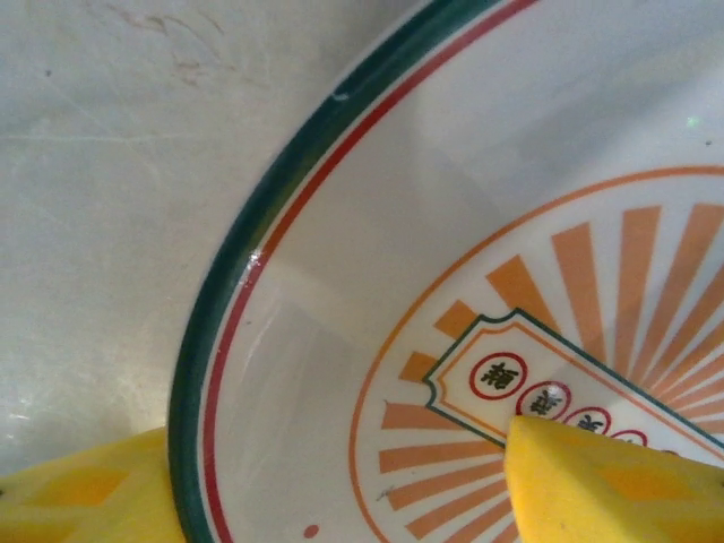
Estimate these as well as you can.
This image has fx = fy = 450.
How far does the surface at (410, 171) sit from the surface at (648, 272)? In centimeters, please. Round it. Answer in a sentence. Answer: The segment joining the surface at (648, 272) and the surface at (410, 171) has a length of 5 cm.
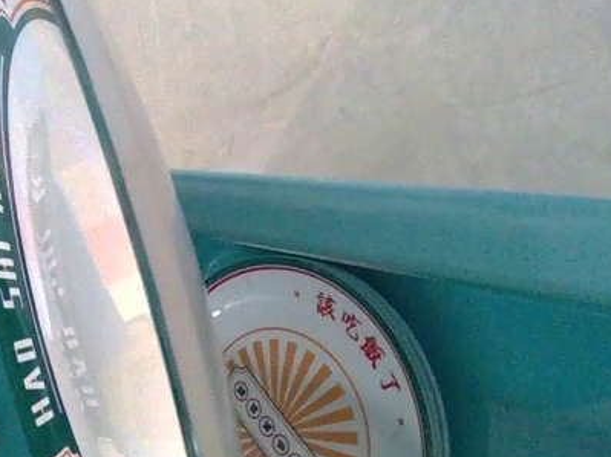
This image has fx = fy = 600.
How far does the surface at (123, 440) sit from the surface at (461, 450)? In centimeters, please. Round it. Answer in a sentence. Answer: The segment joining the surface at (461, 450) and the surface at (123, 440) has a length of 17 cm.
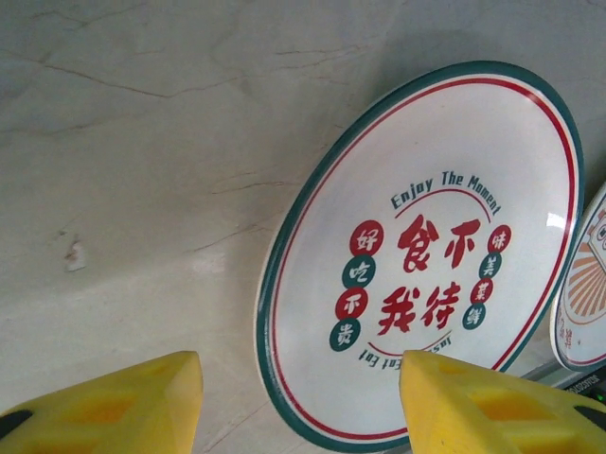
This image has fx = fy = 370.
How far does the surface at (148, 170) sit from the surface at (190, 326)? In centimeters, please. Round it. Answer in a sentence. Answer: The segment joining the surface at (190, 326) and the surface at (148, 170) has a length of 6 cm.
